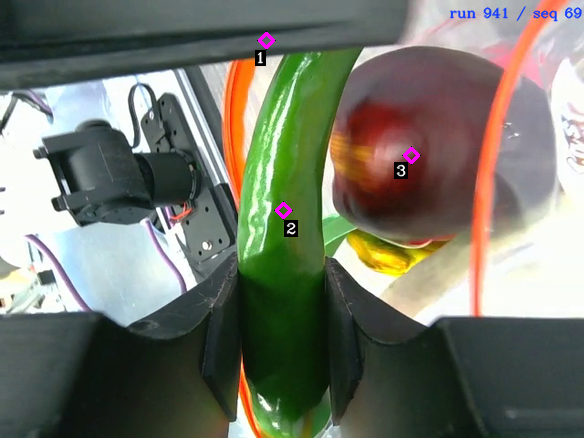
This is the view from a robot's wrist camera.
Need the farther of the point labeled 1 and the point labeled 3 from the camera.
the point labeled 3

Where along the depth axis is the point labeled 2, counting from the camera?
roughly 106 mm

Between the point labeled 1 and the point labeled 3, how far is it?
roughly 90 mm

